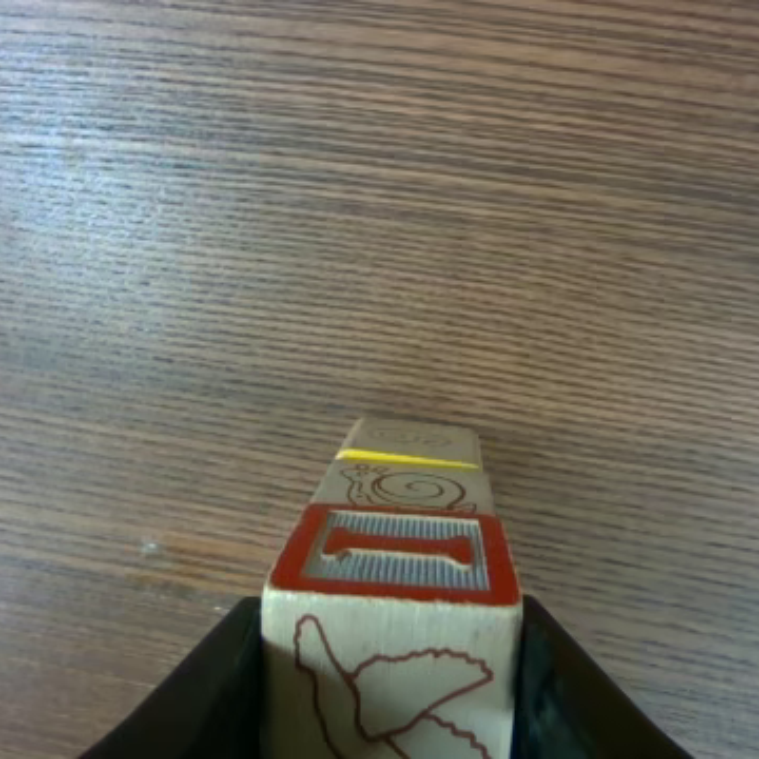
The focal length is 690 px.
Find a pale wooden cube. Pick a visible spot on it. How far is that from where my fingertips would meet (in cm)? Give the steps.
Where the fingertips would meet: at (386, 628), depth: about 9.5 cm
Pale wooden cube: at (391, 593), depth: about 8.1 cm
Ahead = object depth - fingertip depth = 8.1 - 9.5 = -1.4 cm
Right of the fingertips: about 0.1 cm
Down from the fingertips: about -0.9 cm
Total distance = sqrt(ahead^2 + right^2 + down^2) = sqrt((-1.4)^2 + 0.1^2 + (-0.9)^2) = 1.7 cm
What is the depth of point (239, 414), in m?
0.173
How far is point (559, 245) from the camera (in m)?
0.158
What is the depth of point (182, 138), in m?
0.163
